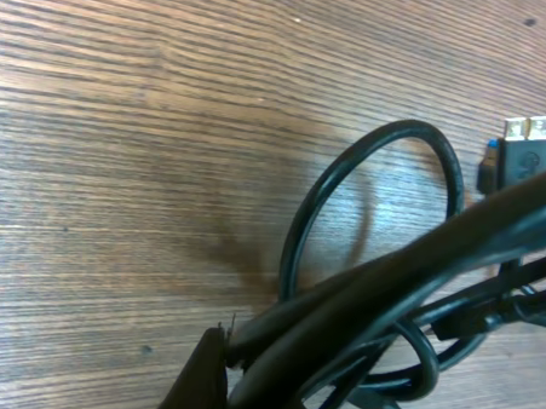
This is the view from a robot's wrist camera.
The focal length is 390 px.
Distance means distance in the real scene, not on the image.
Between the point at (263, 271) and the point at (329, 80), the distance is 7.8 centimetres.
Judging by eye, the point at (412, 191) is 18.3 centimetres from the camera.
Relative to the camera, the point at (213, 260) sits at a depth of 14.1 centimetres.
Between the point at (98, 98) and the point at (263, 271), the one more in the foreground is the point at (98, 98).
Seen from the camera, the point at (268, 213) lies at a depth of 14.9 centimetres.
